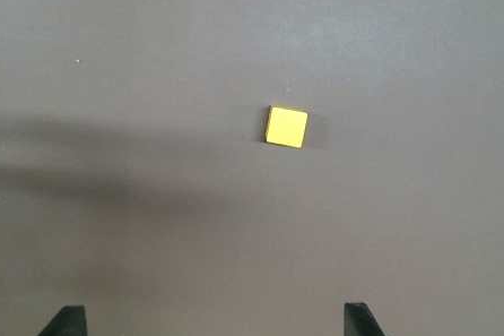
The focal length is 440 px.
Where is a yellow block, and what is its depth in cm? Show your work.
Pixel: (285, 125)
Opposite edges: (283, 145), (289, 108)
Apparent size = √((289 - 283)² + (145 - 108)²) = 37 px
Real size ≈ 5.2 cm
Depth = focal length · real size / apparent size = 440 · 5.2 / 37 = 61.8 cm
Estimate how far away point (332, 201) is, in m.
0.680
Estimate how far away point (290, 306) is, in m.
0.714
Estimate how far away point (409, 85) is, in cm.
64.5
